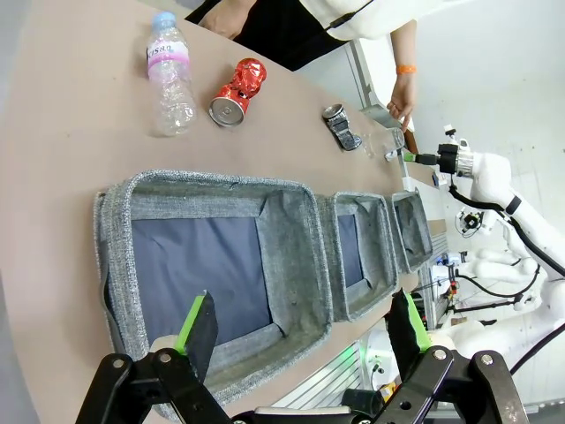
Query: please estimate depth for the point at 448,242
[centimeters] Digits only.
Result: 295.6
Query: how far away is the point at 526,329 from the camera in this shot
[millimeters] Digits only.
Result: 665
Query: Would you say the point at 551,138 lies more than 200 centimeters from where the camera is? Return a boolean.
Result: true
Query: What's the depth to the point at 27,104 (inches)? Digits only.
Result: 9.1
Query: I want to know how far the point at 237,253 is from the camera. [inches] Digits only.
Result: 16.9
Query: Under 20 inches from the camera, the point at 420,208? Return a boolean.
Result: false
